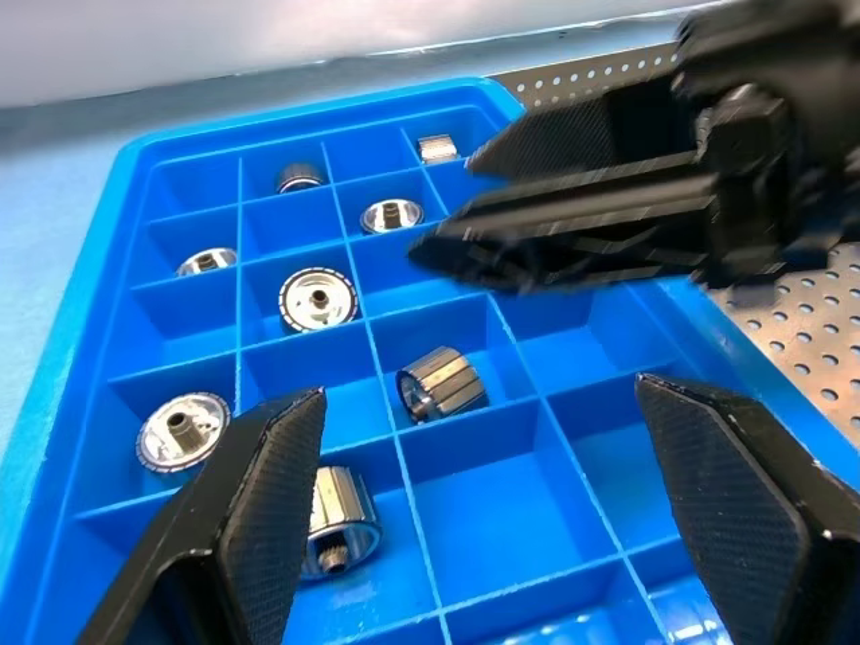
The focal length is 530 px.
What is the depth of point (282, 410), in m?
0.086
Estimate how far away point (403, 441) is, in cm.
18.8
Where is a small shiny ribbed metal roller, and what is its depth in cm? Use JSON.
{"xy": [440, 386], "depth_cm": 21.0}
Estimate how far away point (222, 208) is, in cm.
29.0
